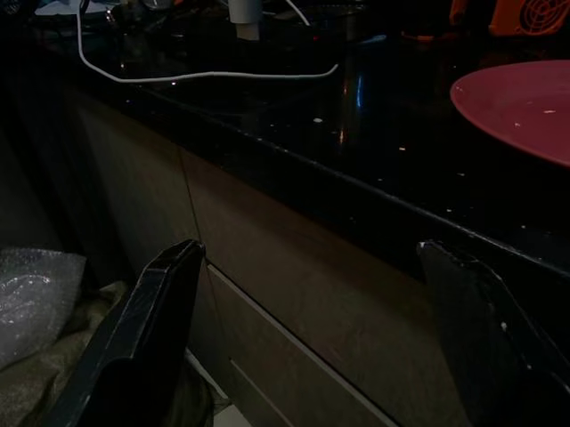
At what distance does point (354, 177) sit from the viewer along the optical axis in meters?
0.209

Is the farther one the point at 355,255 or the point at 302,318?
the point at 302,318

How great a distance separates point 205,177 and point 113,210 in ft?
1.736

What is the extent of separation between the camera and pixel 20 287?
66.2 cm

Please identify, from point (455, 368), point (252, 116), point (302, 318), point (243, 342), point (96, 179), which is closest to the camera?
point (455, 368)

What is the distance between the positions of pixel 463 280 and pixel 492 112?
0.741 ft

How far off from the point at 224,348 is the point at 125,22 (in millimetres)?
606

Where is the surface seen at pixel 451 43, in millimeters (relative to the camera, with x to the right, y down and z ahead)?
(202, -208, 445)

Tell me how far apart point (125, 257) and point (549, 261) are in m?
0.934

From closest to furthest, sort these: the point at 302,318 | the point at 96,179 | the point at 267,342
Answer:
the point at 302,318
the point at 267,342
the point at 96,179

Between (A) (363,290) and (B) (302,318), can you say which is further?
(B) (302,318)

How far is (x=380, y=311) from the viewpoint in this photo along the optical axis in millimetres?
263

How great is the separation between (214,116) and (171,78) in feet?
0.366

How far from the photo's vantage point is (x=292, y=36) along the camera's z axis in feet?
1.255

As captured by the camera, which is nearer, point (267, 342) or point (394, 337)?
point (394, 337)

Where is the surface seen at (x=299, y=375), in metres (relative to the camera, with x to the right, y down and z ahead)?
(0.015, 0.200, 0.442)

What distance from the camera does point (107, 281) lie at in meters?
0.861

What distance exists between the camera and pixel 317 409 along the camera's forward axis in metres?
0.444

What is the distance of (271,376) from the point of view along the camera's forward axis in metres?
0.525

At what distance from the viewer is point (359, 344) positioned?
0.307 meters

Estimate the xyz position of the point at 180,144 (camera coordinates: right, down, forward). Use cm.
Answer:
(-10.7, -6.8, 36.5)

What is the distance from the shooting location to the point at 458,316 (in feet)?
0.277

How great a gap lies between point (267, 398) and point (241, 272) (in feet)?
0.919
